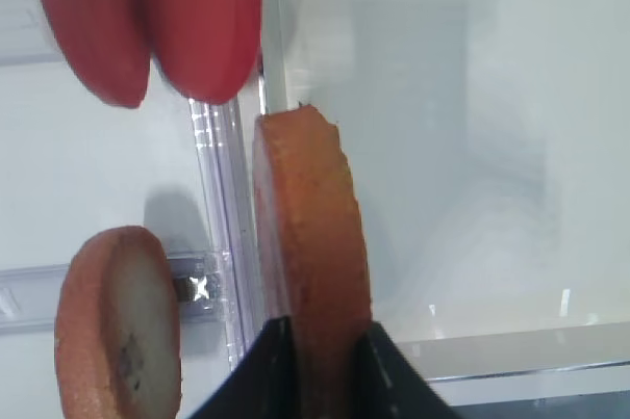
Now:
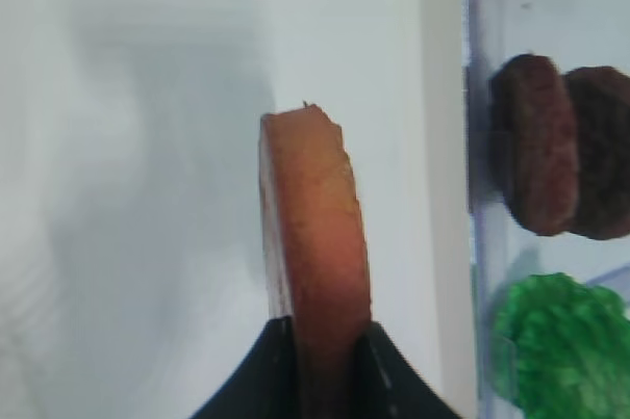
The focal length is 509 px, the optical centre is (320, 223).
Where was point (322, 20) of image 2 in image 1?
out of view
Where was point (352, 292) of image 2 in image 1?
moved
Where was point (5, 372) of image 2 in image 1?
hidden
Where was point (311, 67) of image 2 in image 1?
out of view
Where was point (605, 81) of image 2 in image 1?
out of view
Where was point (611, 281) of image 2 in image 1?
out of view
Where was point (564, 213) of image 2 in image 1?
out of view
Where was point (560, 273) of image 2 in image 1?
out of view
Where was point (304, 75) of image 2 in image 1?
out of view
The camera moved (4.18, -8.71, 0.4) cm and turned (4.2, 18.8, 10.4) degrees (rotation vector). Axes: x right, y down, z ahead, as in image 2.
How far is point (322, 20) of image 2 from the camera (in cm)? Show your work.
Match in image 1: out of view, so can't triangulate
Estimated depth: about 24.2 cm
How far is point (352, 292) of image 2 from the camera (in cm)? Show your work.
Match in image 1: it moved, so can't triangulate
Estimated depth: about 10.0 cm
